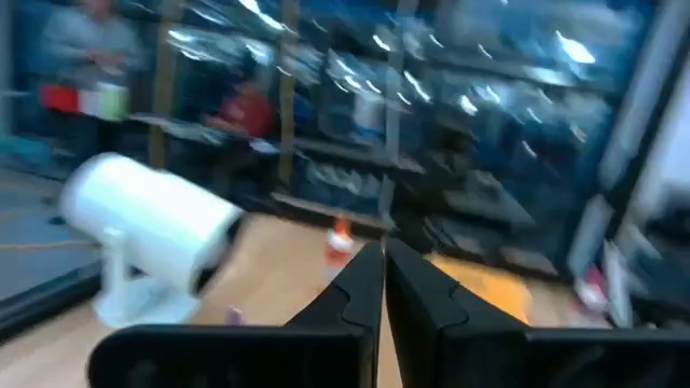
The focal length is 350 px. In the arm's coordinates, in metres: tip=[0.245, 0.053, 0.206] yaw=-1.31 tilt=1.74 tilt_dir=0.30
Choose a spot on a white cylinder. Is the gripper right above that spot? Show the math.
White cylinder: at (146, 225)
Spot straight below the gripper: below the image
Error right in the image ≈ -0.189 m
Error up in the image ≈ 0.221 m
Image right, in the arm's axes = (cos(yaw), sin(yaw)) = (cos(-1.31), sin(-1.31)) = (0.258, -0.966)
Image up, in the arm's axes = (-sin(yaw), cos(yaw)) = (0.966, 0.258)
Move = error right × image right + error up × image up = -0.189 × (0.258, -0.966) + 0.221 × (0.966, 0.258) = (0.165, 0.240) m
New position = tip + move = (0.245, 0.053) + (0.165, 0.240) = (0.410, 0.293) m
Length of the move = √(0.165² + 0.240²) = 0.291 m
Lined up (within 0.02 m)? 0.291 ≥ 0.02, so no
